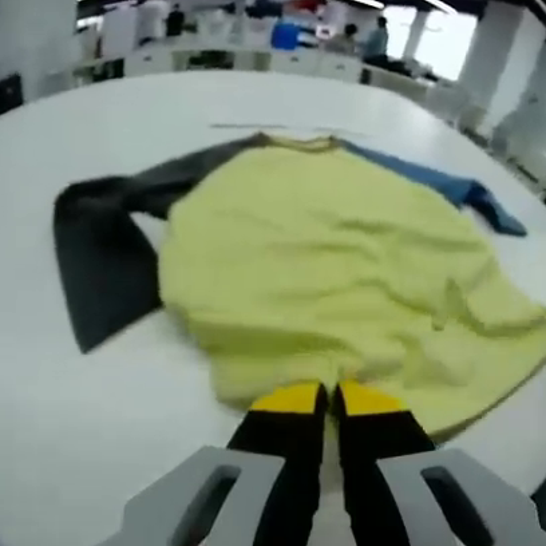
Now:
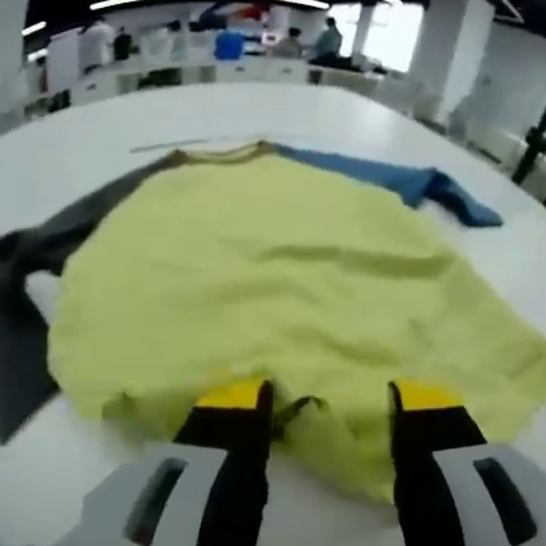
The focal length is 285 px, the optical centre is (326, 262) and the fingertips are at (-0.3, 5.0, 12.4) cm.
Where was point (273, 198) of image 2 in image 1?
[347, 186]
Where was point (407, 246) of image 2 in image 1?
[450, 237]
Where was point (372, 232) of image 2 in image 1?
[424, 223]
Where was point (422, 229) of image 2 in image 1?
[461, 226]
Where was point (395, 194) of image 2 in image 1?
[443, 196]
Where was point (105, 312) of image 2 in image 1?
[213, 252]
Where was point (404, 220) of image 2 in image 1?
[450, 216]
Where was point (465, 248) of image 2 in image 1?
[494, 250]
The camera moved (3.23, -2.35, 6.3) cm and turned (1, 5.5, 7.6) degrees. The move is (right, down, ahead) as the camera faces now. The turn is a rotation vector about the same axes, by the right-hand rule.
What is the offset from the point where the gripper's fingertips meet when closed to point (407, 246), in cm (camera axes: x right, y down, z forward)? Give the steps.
Match in image 1: (450, 237)
Lens distortion: too large to triangulate
Estimated depth: about 23.9 cm
Right of the camera: about 7.0 cm
Down from the camera: about -1.3 cm
Offset = (right, down, depth) - fingertips = (7.0, -1.3, 23.9) - (-0.3, 5.0, 12.4) = (7.3, -6.3, 11.5) cm
Would closing now pinch that exact spot? no
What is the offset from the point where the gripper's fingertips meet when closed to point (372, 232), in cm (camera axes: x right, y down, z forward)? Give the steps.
Match in image 1: (424, 223)
Lens distortion: too large to triangulate
Estimated depth: about 25.5 cm
Right of the camera = (x - centre x) * depth / focal length = (372 - 326) * 25.5 / 285 = 4.1 cm
Down from the camera = (y - centre y) * depth / focal length = (232 - 262) * 25.5 / 285 = -2.7 cm
Offset = (right, down, depth) - fingertips = (4.1, -2.7, 25.5) - (-0.3, 5.0, 12.4) = (4.4, -7.7, 13.1) cm
Would closing now pinch that exact spot? no
